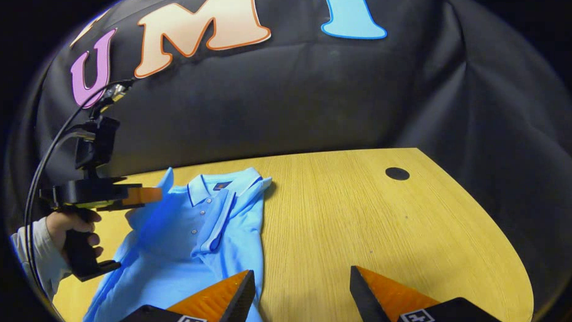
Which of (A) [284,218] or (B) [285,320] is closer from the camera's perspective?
(B) [285,320]

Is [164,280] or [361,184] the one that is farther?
[361,184]

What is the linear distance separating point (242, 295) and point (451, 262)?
264 millimetres

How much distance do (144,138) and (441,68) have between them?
0.920 meters

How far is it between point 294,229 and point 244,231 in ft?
0.235

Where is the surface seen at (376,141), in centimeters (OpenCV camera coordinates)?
(25.2, -7.0, 51.3)

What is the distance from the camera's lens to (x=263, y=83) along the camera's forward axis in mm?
421

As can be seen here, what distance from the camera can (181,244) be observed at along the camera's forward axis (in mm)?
249

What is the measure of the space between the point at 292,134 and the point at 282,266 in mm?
359

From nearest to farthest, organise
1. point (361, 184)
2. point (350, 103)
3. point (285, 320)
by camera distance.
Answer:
point (285, 320) < point (361, 184) < point (350, 103)

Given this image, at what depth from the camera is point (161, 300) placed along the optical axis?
15.1 cm

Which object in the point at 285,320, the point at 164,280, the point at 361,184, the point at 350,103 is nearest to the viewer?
the point at 285,320

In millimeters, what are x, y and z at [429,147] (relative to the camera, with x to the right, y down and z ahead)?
(472, -71, 530)

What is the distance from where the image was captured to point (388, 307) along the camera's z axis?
0.215ft

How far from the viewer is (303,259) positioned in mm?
214

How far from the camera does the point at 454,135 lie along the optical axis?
504mm

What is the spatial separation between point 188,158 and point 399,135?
616mm

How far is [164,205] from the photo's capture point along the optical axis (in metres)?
0.346

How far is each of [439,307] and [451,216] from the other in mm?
279

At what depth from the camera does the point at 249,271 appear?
0.424ft

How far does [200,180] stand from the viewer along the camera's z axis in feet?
1.331

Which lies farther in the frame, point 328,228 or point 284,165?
point 284,165

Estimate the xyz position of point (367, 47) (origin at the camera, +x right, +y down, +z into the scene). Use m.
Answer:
(0.188, -0.326, 0.377)
